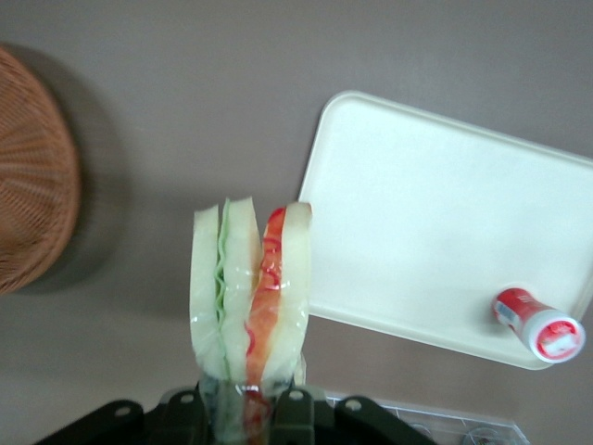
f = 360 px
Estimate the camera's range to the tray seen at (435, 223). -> The depth is 16.7 in.
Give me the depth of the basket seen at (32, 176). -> It's about 16.0 in away.
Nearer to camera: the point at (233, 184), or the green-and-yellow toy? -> I can't find the green-and-yellow toy in this picture.
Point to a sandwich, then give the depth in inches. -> (249, 297), 5.2 in
